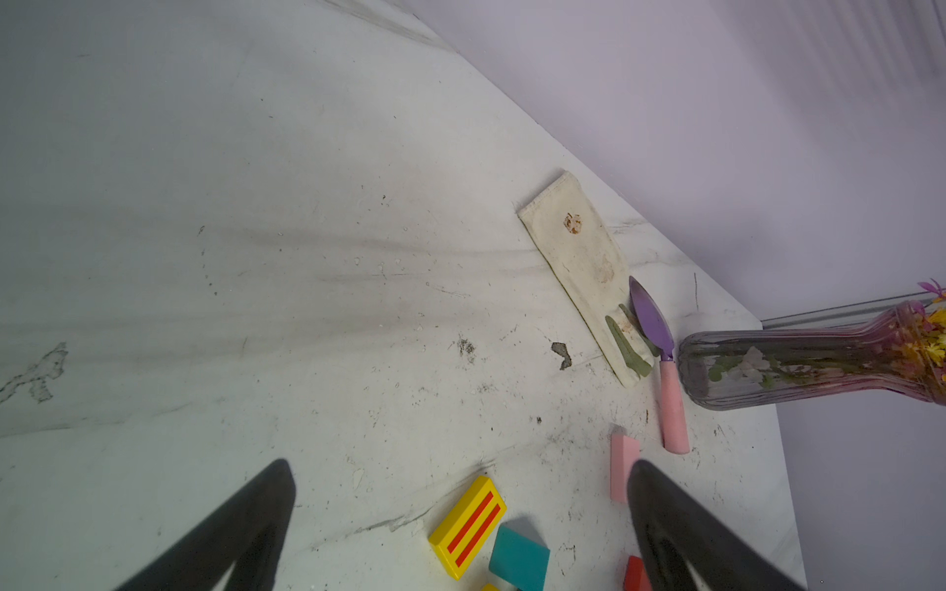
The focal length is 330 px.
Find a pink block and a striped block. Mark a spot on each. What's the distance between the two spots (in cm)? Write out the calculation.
Pink block: at (625, 448), depth: about 34.8 cm
Striped block: at (458, 538), depth: about 23.2 cm
Gap across the image: about 17.3 cm
Depth gap = 34.8 - 23.2 = 11.6 cm
Straight-line distance = sqrt(gap across the image^2 + depth gap^2) = sqrt(17.3^2 + 11.6^2) = 20.8 cm
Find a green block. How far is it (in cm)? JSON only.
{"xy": [520, 559], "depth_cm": 25.3}
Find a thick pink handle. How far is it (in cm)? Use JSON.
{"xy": [671, 399], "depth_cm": 40.4}
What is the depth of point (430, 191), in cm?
31.6
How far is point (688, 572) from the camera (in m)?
0.08
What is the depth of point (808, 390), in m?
0.38
